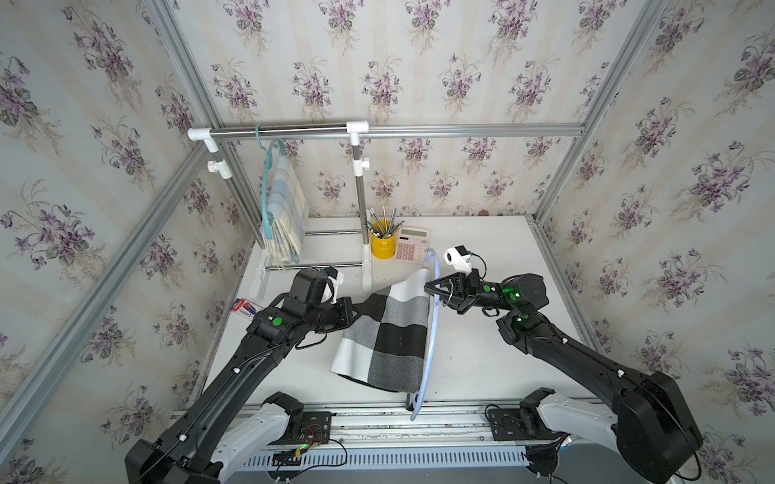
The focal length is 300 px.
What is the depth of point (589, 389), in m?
0.490
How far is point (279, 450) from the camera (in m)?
0.723
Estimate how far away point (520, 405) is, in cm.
69.7
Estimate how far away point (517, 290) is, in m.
0.558
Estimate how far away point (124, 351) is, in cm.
64.0
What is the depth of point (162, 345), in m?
0.745
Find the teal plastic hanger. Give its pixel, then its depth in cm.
(269, 217), 77.5 cm
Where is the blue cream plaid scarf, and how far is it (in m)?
(288, 213), 0.849 m
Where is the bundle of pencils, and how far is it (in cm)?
(384, 227), 106.9 cm
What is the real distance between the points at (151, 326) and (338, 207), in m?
0.728
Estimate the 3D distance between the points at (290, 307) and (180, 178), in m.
0.512
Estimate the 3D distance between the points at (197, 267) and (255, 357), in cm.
57.3
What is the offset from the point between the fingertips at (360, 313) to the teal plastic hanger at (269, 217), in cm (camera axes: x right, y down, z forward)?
-24.1, -24.5, 2.7
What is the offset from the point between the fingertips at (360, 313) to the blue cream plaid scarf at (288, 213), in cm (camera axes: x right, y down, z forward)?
-21.7, -26.3, 10.2
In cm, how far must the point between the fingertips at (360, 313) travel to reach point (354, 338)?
7.0
